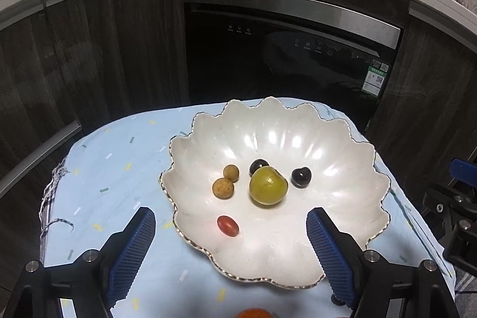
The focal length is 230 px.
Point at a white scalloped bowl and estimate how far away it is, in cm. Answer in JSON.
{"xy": [344, 157], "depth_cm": 31.0}
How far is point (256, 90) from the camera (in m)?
0.637
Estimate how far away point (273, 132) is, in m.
0.359
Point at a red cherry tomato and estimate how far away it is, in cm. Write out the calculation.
Location: (228, 225)
Endpoints: (218, 217), (236, 235)
Apparent size = √((236 - 218)² + (235 - 217)²) = 25 px
Actual size ≈ 3.0 cm
Distance from the camera = focal length · actual size / apparent size = 230 · 3.0 / 25 = 27.6 cm
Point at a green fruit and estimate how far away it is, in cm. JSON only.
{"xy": [268, 185], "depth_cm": 26.4}
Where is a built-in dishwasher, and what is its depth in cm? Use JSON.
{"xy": [289, 54], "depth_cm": 51.1}
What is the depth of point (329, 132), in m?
0.329
